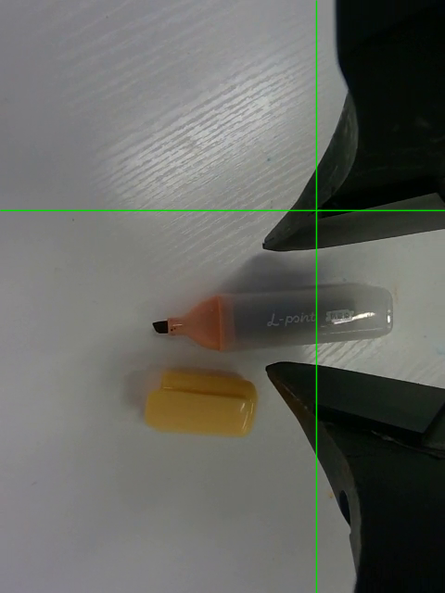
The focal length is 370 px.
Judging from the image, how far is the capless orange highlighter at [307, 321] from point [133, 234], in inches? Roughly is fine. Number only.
3
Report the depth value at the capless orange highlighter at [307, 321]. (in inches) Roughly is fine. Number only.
6
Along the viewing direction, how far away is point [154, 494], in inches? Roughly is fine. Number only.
6
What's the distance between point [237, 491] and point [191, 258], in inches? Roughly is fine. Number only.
4
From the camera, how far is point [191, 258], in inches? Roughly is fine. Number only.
6
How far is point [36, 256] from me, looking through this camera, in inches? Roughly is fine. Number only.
6
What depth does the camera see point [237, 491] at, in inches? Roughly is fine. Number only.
6
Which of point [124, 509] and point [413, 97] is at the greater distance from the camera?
point [124, 509]
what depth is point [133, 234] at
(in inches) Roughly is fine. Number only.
6
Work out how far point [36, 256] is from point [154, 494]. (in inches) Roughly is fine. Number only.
4
